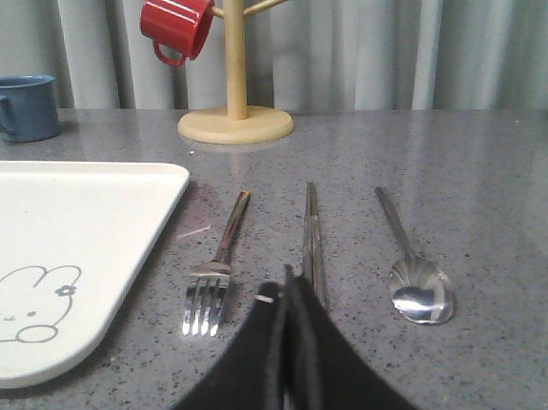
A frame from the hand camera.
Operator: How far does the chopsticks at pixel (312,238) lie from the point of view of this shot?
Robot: 342mm
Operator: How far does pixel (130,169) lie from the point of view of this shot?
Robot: 445mm
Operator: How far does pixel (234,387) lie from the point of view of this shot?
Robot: 72mm
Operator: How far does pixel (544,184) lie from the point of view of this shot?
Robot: 431mm
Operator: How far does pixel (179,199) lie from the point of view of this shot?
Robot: 407mm
